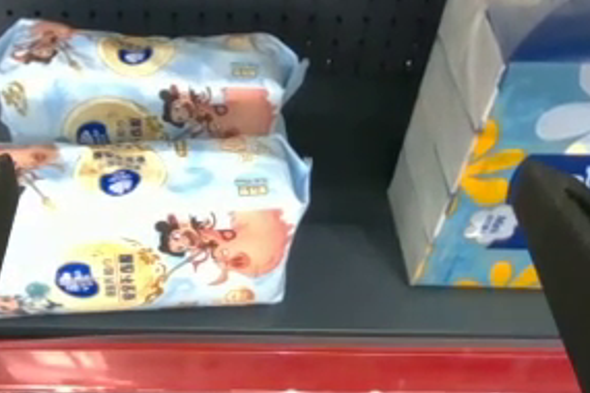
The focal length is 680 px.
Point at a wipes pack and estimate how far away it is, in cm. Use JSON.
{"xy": [156, 220], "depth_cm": 39.8}
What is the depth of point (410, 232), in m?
0.493
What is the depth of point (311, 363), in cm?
46.5
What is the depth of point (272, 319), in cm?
46.7
